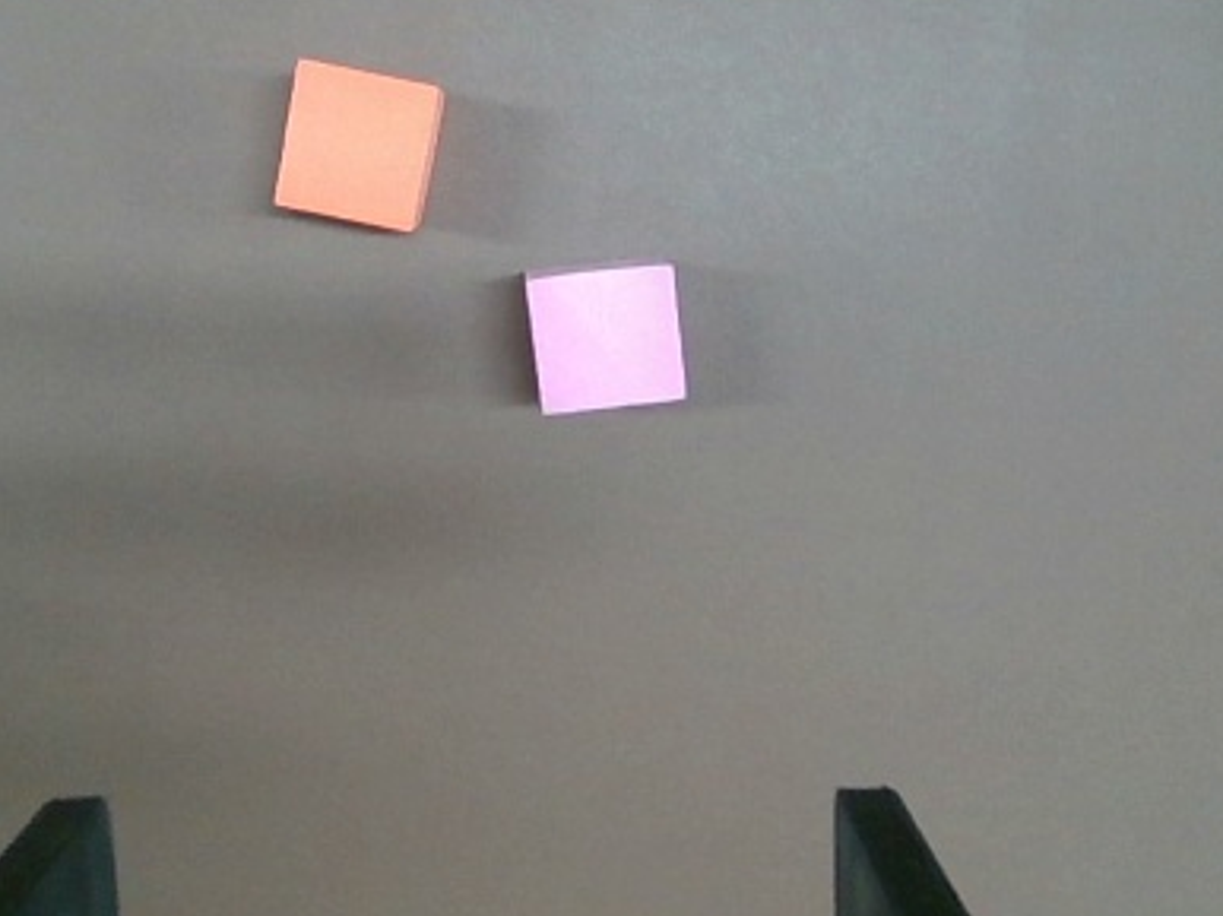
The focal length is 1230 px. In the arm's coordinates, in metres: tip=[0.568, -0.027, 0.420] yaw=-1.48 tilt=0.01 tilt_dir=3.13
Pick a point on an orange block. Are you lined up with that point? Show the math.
Orange block: at (365, 128)
Spot straight below the gripper: (528, 375)
Offset right in the image ≈ -0.064 m
Offset up in the image ≈ 0.112 m
Image right, in the arm's axes = (cos(yaw), sin(yaw)) = (cos(-1.48), sin(-1.48)) = (0.091, -0.996)
Image up, in the arm's axes = (-sin(yaw), cos(yaw)) = (0.996, 0.091)
Move = offset right × image right + offset up × image up = -0.064 × (0.091, -0.996) + 0.112 × (0.996, 0.091) = (0.106, 0.074) m
Goal = tip + move = (0.568, -0.027) + (0.106, 0.074) = (0.674, 0.047) m
Distance to move = √(0.106² + 0.074²) = 0.129 m
Lined up (within 0.02 m)? 0.129 ≥ 0.02, so no
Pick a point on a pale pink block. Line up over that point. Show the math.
Pale pink block: at (603, 324)
Spot straight below the gripper: (528, 375)
Offset right in the image ≈ 0.034 m
Offset up in the image ≈ 0.029 m
Image right, in the arm's axes = (cos(yaw), sin(yaw)) = (cos(-1.48), sin(-1.48)) = (0.091, -0.996)
Image up, in the arm's axes = (-sin(yaw), cos(yaw)) = (0.996, 0.091)
Move = offset right × image right + offset up × image up = 0.034 × (0.091, -0.996) + 0.029 × (0.996, 0.091) = (0.032, -0.031) m
Goal = tip + move = (0.568, -0.027) + (0.032, -0.031) = (0.600, -0.058) m
Distance to move = √(0.032² + (-0.031)²) = 0.045 m
Lined up before the move (within 0.02 m)? 0.045 ≥ 0.02, so no
